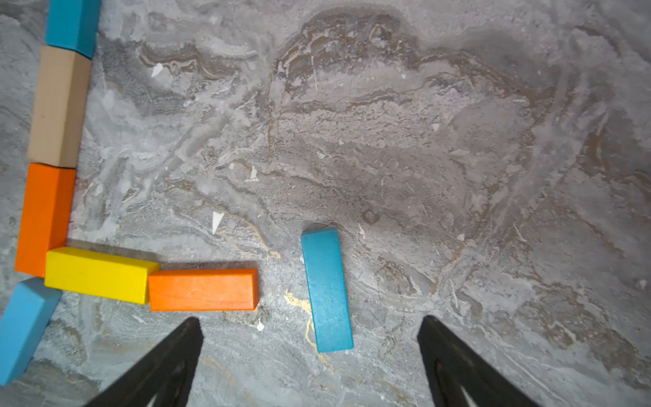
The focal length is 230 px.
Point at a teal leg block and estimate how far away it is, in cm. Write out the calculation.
Pixel: (329, 290)
Endpoints: (318, 230), (336, 351)
Apparent size = √((336 - 318)² + (351 - 230)²) = 122 px
True size ≈ 9.1 cm
Distance from the camera = focal length · true size / apparent size = 230 · 9.1 / 122 = 17.2 cm
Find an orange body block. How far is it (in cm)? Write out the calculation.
Pixel: (203, 290)
Endpoints: (149, 290), (259, 289)
Apparent size = √((259 - 149)² + (290 - 289)²) = 110 px
True size ≈ 9.2 cm
Distance from the camera = focal length · true size / apparent size = 230 · 9.2 / 110 = 19.2 cm
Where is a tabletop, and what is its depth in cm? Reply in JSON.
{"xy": [422, 140], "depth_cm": 18.7}
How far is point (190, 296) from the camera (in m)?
0.19
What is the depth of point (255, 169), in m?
0.20
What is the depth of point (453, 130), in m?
0.18
